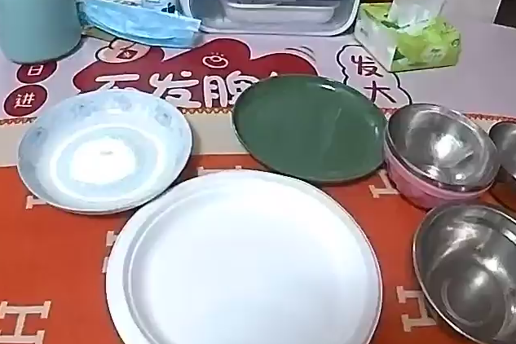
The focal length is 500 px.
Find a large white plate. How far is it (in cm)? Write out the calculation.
Location: (243, 285)
Edges: (106, 287), (381, 287)
Size in pixels = 381 - 106 = 275 px
Physical size ≈ 22.7 cm
Depth = focal length × physical size / size in pixels = 500 × 22.7 / 275 = 41.3 cm
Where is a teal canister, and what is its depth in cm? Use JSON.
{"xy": [39, 28], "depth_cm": 59.8}
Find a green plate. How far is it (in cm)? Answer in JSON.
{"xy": [315, 130], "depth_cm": 54.0}
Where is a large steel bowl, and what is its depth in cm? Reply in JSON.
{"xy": [483, 271], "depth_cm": 41.5}
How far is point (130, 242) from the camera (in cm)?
43.1
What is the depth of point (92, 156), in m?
0.515
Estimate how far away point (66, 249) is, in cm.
44.8
